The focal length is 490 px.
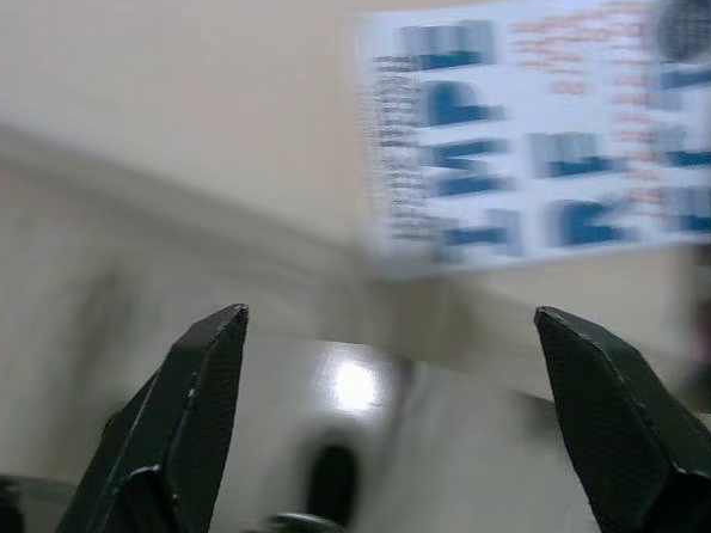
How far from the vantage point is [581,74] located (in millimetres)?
192

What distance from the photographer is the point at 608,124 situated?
0.190 m

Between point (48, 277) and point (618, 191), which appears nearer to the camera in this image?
point (618, 191)

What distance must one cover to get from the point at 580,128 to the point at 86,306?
0.854m

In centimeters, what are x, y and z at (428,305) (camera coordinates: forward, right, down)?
(20.5, 3.0, 1.6)

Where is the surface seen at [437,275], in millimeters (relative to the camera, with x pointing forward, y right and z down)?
(198, 33, 3)

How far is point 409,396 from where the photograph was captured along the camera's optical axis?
679mm

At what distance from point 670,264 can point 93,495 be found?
8.00 inches

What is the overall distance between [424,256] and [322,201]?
0.165 feet

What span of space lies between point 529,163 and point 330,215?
83 millimetres

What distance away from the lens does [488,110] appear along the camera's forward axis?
19.5cm

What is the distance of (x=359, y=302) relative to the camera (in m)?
0.211

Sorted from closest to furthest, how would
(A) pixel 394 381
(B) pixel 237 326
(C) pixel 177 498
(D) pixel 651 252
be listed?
(C) pixel 177 498, (B) pixel 237 326, (D) pixel 651 252, (A) pixel 394 381

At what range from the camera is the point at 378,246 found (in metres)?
0.201

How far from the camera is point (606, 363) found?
0.082 m

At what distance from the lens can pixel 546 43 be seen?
7.62 inches

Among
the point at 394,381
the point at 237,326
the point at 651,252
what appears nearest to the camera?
the point at 237,326

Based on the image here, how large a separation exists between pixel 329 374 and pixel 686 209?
1.822 feet

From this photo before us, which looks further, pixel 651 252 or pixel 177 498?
pixel 651 252

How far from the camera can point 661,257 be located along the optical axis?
190mm

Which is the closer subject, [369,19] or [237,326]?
[237,326]

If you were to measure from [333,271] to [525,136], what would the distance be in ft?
0.310

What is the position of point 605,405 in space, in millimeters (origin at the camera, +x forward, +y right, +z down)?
(81, 41, 23)
